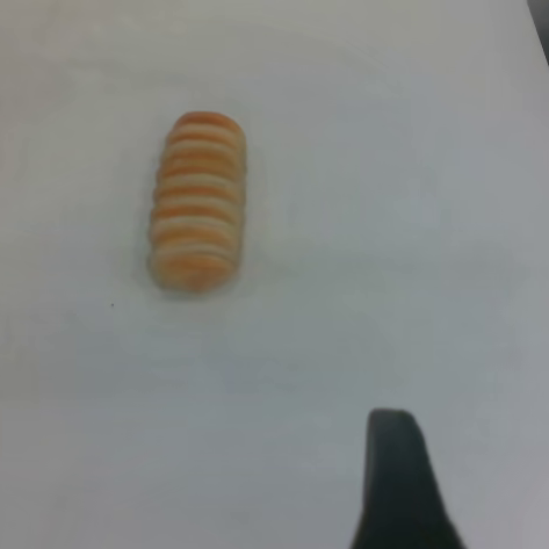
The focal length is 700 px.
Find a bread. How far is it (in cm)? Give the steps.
Pixel: (196, 226)
Endpoints: (154, 199), (243, 205)
Apparent size = √((243 - 154)² + (205 - 199)²) = 89 px
Physical size ≈ 6.1 cm
Distance from the camera = focal length · physical size / apparent size = 700 · 6.1 / 89 = 48.0 cm
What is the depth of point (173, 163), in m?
0.490
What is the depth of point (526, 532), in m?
0.412
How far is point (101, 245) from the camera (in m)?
0.495
